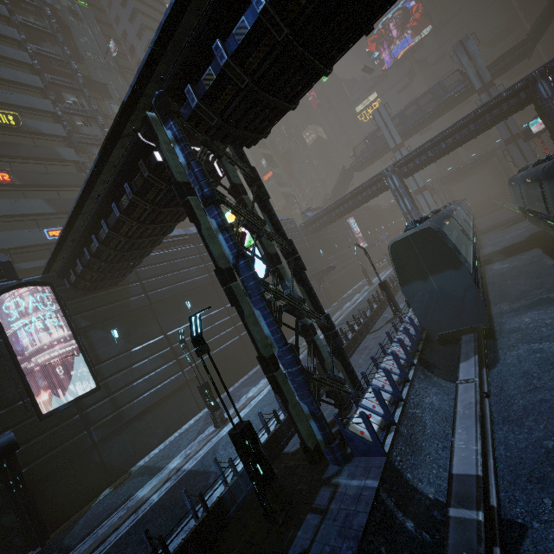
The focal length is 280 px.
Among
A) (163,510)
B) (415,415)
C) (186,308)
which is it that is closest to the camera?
(415,415)

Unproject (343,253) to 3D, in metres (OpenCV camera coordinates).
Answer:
(11.01, -3.96, 46.06)

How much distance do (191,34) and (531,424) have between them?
13.5m

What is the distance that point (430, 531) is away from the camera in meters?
6.01

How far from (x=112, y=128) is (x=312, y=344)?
9.83 m

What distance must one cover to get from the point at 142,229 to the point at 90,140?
113 feet

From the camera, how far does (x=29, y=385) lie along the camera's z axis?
13.3 m

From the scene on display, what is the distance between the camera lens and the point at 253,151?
7506cm

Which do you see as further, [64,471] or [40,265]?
[40,265]

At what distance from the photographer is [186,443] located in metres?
15.0

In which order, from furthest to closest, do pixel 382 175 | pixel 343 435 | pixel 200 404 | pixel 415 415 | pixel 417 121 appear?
pixel 417 121, pixel 382 175, pixel 200 404, pixel 415 415, pixel 343 435

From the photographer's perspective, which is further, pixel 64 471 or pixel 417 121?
pixel 417 121

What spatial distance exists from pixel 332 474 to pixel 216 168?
36.4 ft

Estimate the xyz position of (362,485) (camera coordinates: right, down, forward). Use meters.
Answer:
(2.11, 5.16, 6.87)

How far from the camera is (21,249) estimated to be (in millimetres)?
23656

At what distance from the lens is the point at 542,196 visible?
2061 cm

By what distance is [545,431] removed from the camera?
7.15 meters

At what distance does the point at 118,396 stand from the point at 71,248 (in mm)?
8741

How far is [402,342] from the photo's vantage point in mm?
11203

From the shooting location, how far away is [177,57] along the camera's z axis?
727 centimetres

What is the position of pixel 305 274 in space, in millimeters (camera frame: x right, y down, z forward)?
(1021, -79, 10055)

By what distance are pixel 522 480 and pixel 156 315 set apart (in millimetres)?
19597

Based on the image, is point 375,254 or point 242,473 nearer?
point 242,473
